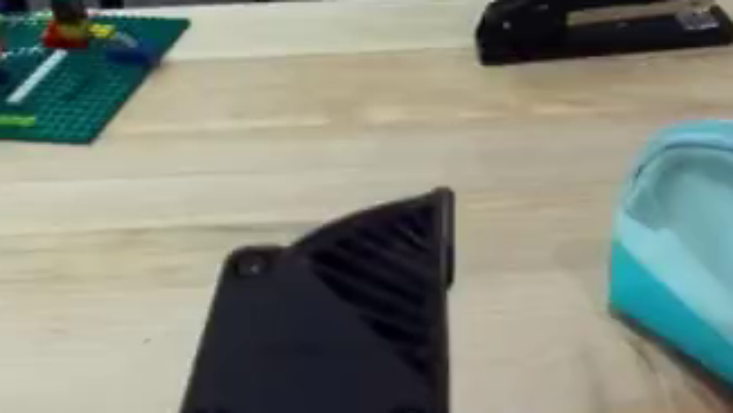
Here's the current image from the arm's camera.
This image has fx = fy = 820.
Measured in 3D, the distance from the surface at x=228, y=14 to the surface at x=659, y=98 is 34 cm.
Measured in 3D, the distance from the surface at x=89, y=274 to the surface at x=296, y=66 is 22 cm.
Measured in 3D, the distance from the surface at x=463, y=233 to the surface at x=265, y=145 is 15 cm.
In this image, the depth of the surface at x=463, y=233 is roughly 44 cm.
